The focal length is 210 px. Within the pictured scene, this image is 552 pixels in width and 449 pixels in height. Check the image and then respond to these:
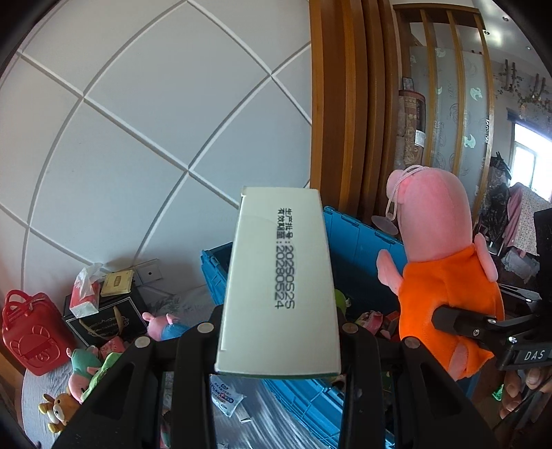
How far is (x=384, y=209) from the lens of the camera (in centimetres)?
100.9

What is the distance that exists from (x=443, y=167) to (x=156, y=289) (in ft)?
5.599

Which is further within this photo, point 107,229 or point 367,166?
point 367,166

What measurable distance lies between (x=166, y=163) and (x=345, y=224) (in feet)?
1.808

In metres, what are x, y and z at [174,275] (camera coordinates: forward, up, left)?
(0.690, -0.144, 0.361)

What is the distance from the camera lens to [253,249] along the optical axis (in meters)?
0.097

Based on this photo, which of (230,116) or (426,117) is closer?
(230,116)

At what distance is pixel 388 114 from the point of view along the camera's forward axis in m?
0.743

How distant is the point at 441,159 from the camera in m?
1.019

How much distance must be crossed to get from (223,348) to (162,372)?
0.029 m

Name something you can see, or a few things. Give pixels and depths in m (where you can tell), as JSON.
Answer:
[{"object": "pale green carton", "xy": [279, 283], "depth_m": 0.086}, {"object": "plush", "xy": [444, 276]}, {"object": "blue crate", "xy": [358, 241], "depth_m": 0.570}, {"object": "black gift box", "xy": [107, 318], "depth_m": 0.445}, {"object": "red bag", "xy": [30, 331]}, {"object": "wooden pillar", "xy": [349, 103], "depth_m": 0.632}]

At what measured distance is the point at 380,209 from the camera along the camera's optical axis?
99.1 centimetres

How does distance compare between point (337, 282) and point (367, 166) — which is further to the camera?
point (367, 166)

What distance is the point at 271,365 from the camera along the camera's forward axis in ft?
0.210

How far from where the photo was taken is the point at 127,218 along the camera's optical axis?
1.725 feet

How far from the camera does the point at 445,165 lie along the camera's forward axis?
101.1cm

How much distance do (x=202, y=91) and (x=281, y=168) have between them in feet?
1.299

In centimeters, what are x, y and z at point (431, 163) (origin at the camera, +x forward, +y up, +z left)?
(106.9, 47.0, -102.6)
